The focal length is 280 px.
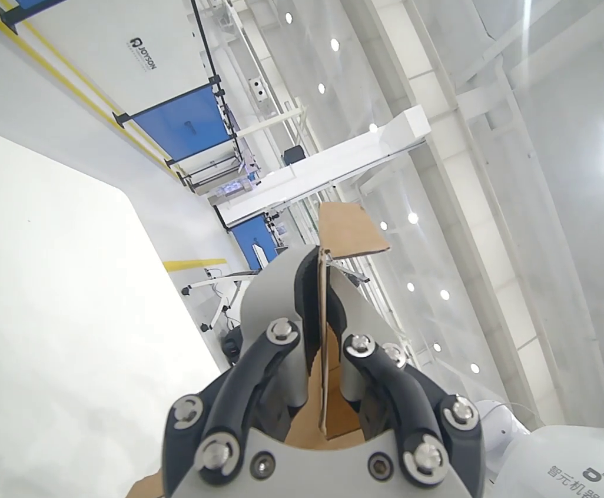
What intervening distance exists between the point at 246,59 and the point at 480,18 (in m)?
4.453

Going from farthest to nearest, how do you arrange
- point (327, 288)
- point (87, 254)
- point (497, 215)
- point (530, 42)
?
point (497, 215) > point (530, 42) > point (87, 254) > point (327, 288)

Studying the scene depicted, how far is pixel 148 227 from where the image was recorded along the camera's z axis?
8.187ft

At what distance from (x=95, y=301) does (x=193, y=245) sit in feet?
10.971

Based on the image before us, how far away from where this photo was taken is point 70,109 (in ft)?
6.796

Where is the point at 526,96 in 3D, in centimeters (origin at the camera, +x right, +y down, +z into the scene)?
(269.4, -185.8, 318.6)

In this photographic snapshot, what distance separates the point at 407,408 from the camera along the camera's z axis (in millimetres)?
64

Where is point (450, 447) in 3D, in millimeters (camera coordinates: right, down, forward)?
(34, 46, 58)

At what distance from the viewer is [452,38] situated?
377.7cm

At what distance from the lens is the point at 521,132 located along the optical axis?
3412mm

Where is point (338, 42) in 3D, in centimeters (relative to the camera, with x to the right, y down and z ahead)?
(65.9, -375.0, 519.9)

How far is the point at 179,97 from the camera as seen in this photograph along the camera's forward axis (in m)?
3.061

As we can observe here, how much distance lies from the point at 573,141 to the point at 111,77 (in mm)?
4684

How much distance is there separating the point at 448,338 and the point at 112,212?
631.5 centimetres

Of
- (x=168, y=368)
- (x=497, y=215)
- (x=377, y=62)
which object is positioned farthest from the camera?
(x=377, y=62)

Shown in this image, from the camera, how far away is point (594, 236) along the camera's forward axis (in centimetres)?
301.9

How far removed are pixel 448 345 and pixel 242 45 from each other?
24.878 feet

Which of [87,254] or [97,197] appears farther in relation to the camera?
[97,197]

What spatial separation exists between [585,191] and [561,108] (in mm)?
1003

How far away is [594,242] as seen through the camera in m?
3.038

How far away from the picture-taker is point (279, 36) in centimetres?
632.1

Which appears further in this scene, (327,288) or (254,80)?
(254,80)

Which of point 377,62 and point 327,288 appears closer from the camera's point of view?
point 327,288
